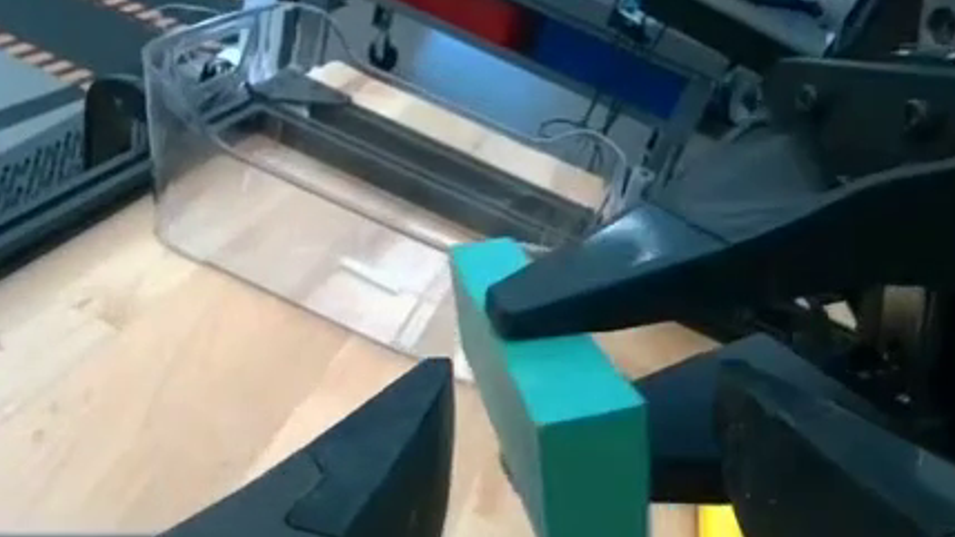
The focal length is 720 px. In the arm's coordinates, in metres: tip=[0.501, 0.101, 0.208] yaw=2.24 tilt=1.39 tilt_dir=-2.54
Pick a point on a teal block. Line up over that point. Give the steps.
Teal block: at (555, 424)
Where the gripper would land: (580, 401)
Error right in the image ≈ -0.009 m
Error up in the image ≈ -0.017 m
Image right, in the arm's axes = (cos(yaw), sin(yaw)) = (cos(2.24), sin(2.24)) = (-0.620, 0.784)
Image up, in the arm's axes = (-sin(yaw), cos(yaw)) = (-0.784, -0.620)
Move = error right × image right + error up × image up = -0.009 × (-0.620, 0.784) + (-0.017) × (-0.784, -0.620) = (0.019, 0.003) m
Goal = tip + move = (0.501, 0.101) + (0.019, 0.003) = (0.520, 0.104) m
Length of the move = √(0.019² + 0.003²) = 0.019 m
Lined up already (within 0.02 m)? 0.019 < 0.02, so yes
